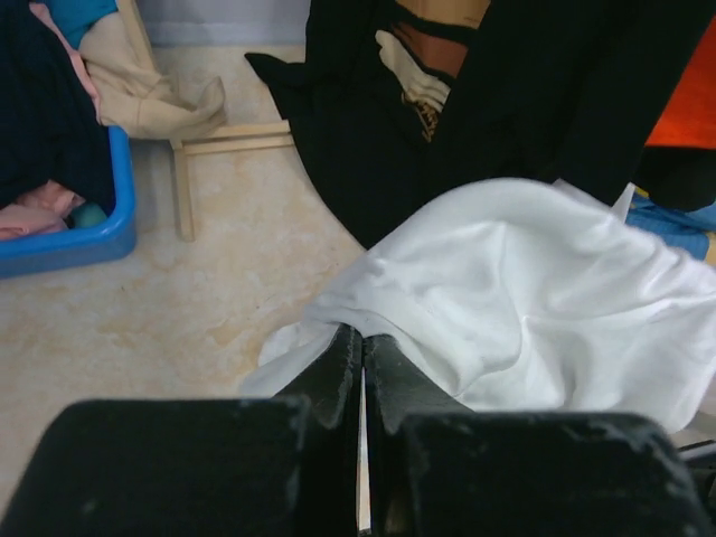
Prompt: depth of the point at (339, 86)
Response: 643 mm

Prompt: Can you tell me which is farther away, the point at (527, 132) or the point at (157, 388)?
Response: The point at (157, 388)

Prompt: Find the distance between the point at (527, 132) and the point at (131, 73).
Response: 407 mm

Prompt: Based on this photo, what's the distance between the point at (157, 388) and the point at (597, 101)?
Response: 522 mm

Prompt: Roughly how far is the point at (339, 86) from the point at (236, 25) in the actual scene?
Response: 222 mm

Prompt: Compute the depth of the point at (196, 185) in camera coordinates.
Response: 596 mm

Prompt: Need to know if the point at (597, 101) is further from the camera than the point at (236, 25). (Y/N)
Response: N

Prompt: Depth reading at the point at (131, 73)?
Response: 452 mm

